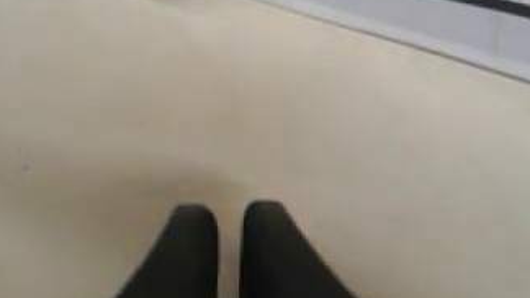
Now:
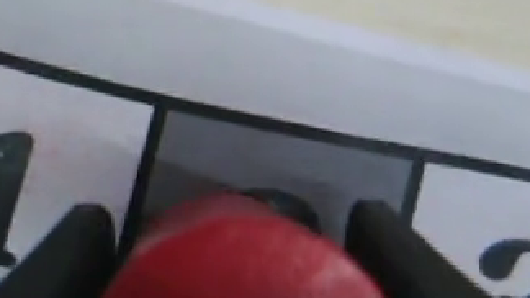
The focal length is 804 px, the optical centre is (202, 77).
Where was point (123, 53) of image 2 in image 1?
out of view
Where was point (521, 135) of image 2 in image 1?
out of view
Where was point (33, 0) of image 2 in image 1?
out of view
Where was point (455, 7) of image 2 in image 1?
out of view
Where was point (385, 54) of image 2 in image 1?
out of view
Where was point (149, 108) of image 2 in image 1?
out of view
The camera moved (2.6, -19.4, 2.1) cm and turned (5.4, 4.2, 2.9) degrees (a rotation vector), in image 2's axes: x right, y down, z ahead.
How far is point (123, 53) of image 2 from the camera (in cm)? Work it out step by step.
Match in image 1: out of view, so can't triangulate
Depth ≈ 14.1 cm
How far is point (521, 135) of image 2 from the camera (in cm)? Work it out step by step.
Match in image 1: out of view, so can't triangulate
Depth ≈ 14.2 cm
